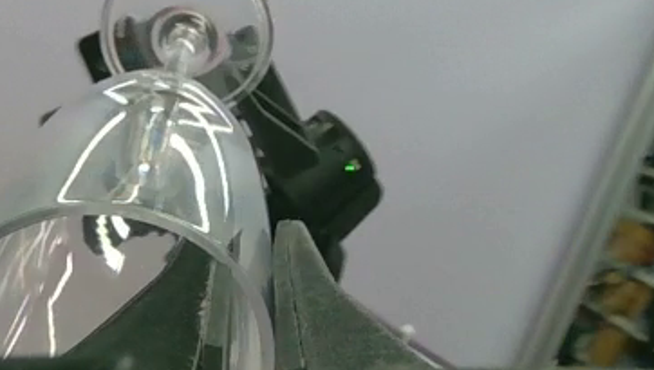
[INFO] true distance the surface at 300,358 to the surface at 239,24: 0.238 meters
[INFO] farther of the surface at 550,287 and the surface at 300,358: The surface at 550,287
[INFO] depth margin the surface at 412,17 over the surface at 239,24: 0.533 meters
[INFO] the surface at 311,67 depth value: 0.828 meters
